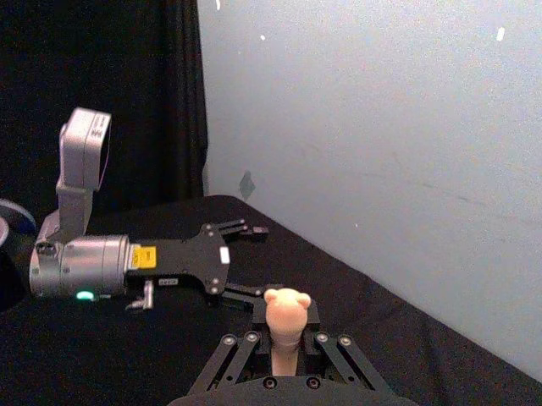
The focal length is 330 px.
depth from camera for the surface at x=25, y=329
Answer in cm. A rough figure will do.

40

Assess if the surface at x=318, y=260 is at a larger distance from the camera than the surface at x=352, y=392. (Y/N)

Y

Is the surface at x=208, y=41 further away from the camera than the surface at x=321, y=66? (Y/N)

Y

What's the range from the camera to the surface at x=115, y=269 in cm? A rough figure will do.

30

Find the distance between the surface at x=121, y=128 and the camera. Answer in cm. A rough figure will do.

85

Please compute the straight-line distance between the surface at x=121, y=128 and the surface at x=318, y=260. Answer in cm. A rough figure will do.

61

Could you work out the distance between the surface at x=25, y=329 and the surface at x=115, y=269 in cm? A rough figure will do.

20

